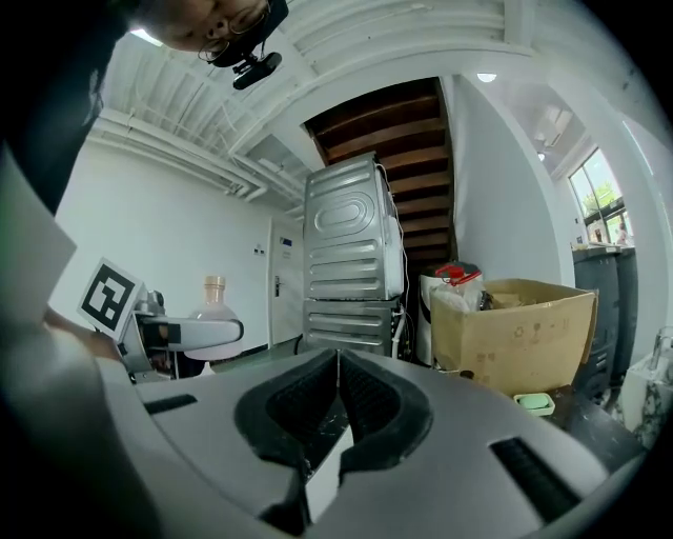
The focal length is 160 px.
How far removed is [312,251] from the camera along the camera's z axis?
897 mm

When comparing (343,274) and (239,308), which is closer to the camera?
(343,274)

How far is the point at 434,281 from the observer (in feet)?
3.751

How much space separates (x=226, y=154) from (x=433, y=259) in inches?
121.19

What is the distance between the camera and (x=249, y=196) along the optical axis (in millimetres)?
1947

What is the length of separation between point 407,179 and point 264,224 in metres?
2.088

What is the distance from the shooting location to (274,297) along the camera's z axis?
2.401m

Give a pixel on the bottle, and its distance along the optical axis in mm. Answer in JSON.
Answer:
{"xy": [213, 304], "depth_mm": 166}

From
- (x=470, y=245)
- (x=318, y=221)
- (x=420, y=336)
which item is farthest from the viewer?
(x=470, y=245)

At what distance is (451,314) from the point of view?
40.3 cm

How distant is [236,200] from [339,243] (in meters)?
1.988

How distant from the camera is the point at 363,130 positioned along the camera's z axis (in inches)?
47.93

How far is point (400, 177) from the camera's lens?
4.943 feet

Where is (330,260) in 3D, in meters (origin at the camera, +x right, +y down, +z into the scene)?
(-0.041, -0.048, 0.841)

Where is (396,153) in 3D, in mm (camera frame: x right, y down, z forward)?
(583, -1161, 1328)

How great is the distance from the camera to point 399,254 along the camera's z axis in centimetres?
76.2

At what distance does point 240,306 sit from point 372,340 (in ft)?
6.232

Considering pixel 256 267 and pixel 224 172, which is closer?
pixel 224 172
